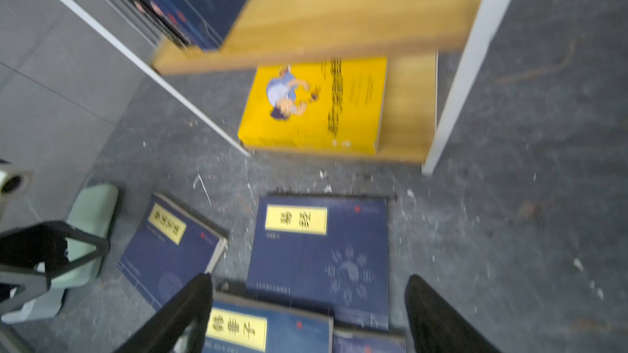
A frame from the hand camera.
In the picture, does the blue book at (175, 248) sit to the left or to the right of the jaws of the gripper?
left
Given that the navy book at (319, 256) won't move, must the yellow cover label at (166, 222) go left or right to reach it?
right
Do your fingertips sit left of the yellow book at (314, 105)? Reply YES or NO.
YES
